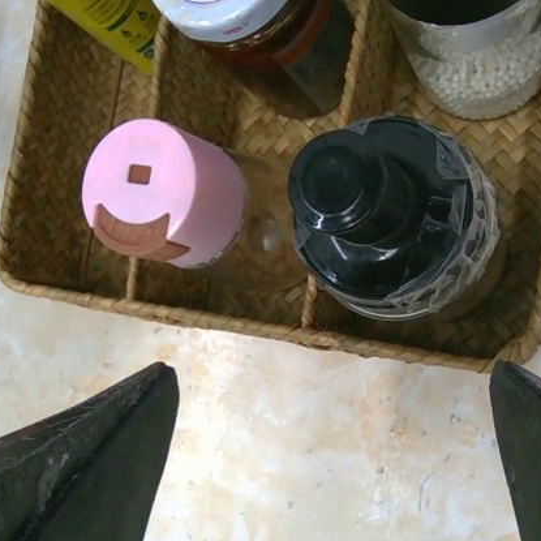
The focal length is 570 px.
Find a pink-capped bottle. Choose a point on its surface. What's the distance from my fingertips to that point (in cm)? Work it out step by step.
Where the fingertips would meet: pixel (333, 373), depth: about 14.9 cm
Pink-capped bottle: pixel (184, 200), depth: about 18.3 cm
Forward = object depth - fingertip depth = 18.3 - 14.9 = 3.4 cm
Right of the fingertips: about -4.9 cm
Down from the fingertips: about -5.2 cm
Total distance = sqrt(forward^2 + right^2 + down^2) = sqrt(3.4^2 + (-4.9)^2 + (-5.2)^2) = 7.9 cm
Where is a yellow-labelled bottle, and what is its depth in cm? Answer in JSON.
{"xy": [107, 5], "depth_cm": 24.7}
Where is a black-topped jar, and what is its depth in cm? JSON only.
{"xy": [476, 25], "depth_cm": 18.3}
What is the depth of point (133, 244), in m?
0.189
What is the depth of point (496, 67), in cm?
21.7
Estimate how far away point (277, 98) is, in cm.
26.6
